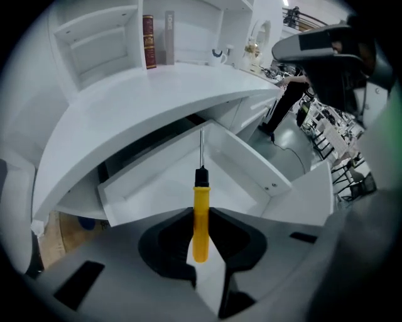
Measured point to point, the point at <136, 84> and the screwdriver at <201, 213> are 25.2 cm apart.
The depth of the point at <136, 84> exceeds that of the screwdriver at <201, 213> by 4.2 cm.
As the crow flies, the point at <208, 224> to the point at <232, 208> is 15.5 cm.
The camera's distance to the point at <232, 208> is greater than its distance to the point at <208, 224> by 12.7 cm.
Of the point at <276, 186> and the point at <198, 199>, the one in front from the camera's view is the point at <198, 199>.
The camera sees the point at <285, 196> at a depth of 19.7 cm.
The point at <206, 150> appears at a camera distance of 30.1 cm.
